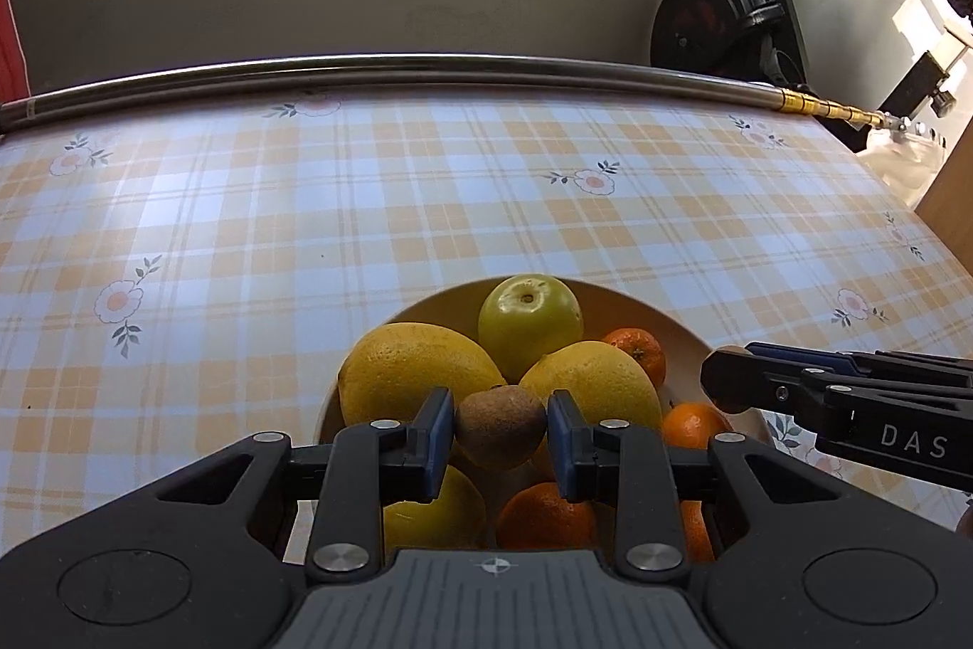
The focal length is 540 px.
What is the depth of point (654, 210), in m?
0.368
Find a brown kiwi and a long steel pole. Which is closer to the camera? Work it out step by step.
Brown kiwi: pixel (501, 428), depth ≈ 13.8 cm
Long steel pole: pixel (394, 68), depth ≈ 42.9 cm
Depths: 13.8 < 42.9
Closer: brown kiwi
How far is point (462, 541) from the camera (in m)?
0.154
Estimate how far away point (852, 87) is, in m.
1.076
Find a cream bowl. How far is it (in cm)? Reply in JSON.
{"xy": [678, 329], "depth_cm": 25.4}
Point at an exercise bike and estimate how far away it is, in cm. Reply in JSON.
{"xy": [735, 8], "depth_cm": 108.9}
